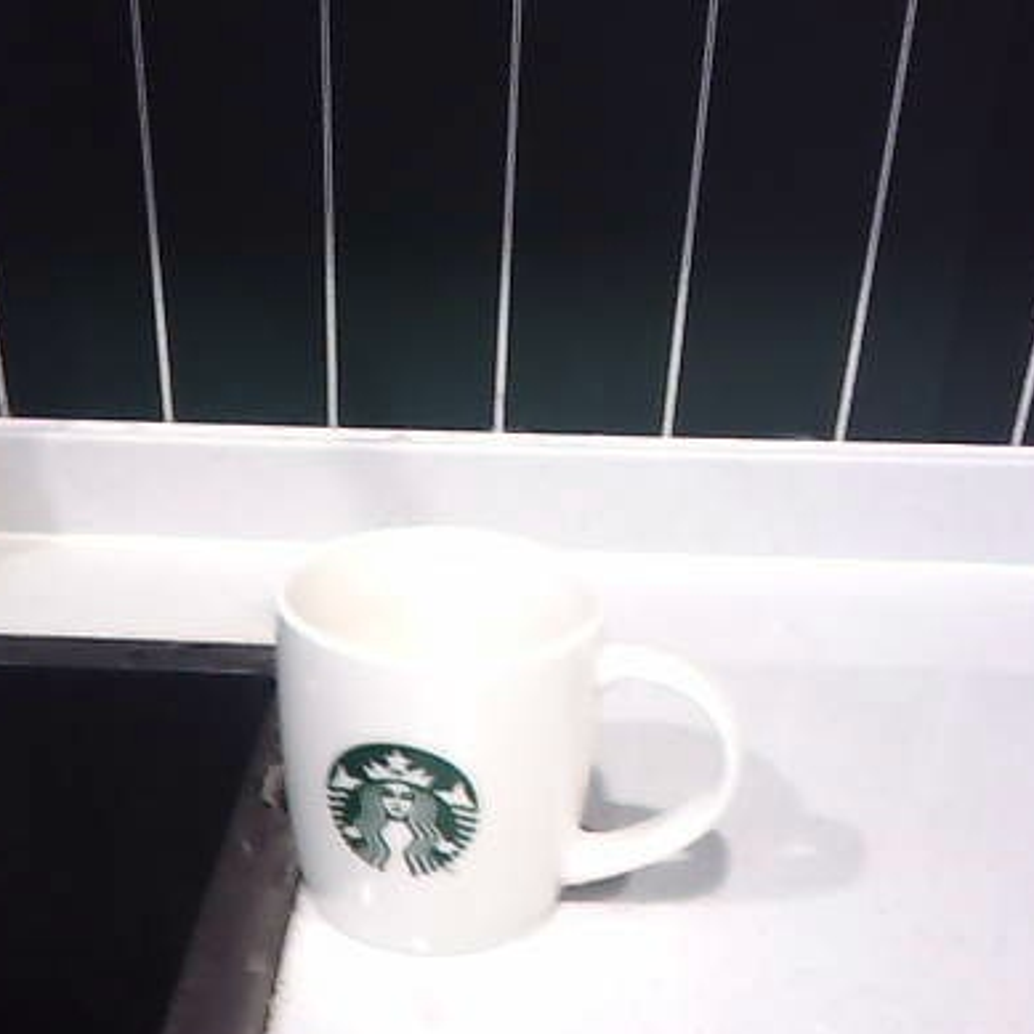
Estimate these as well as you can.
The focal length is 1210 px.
the mug at pixel column 442, row 748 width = 11 centimetres.
sensor-to-mug at pixel column 442, row 748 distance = 29 centimetres.
